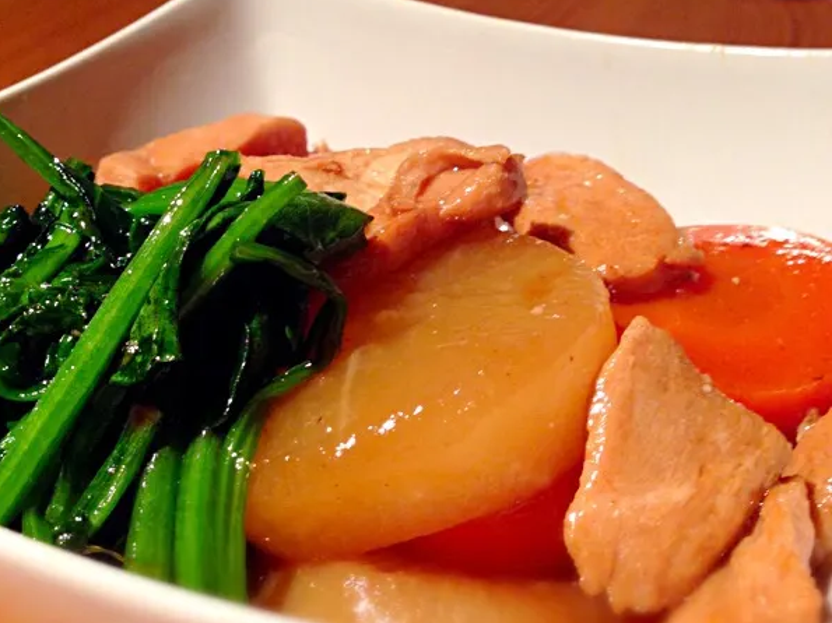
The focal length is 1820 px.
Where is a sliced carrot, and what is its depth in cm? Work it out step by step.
Pixel: (505, 539)
Opposite edges: (403, 558), (562, 524)
Span in the image = √((562 − 403)² + (558 − 524)²) = 163 px
Real span ≈ 2.4 cm
Distance = focal length × real span ÷ span in the image = 1820 × 2.4 ÷ 163 = 26.8 cm
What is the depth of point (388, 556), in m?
0.266
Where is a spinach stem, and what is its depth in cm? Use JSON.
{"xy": [95, 352], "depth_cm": 27.3}
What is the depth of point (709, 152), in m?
0.371
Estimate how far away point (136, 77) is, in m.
0.398
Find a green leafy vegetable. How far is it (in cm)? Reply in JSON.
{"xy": [115, 356], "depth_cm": 27.4}
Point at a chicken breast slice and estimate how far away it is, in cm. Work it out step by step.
Pixel: (663, 475)
Opposite edges: (641, 612), (680, 347)
Span in the image = √((680 − 641)² + (612 − 347)²) = 268 px
Real span ≈ 3.9 cm
Distance = focal length × real span ÷ span in the image = 1820 × 3.9 ÷ 268 = 26.5 cm
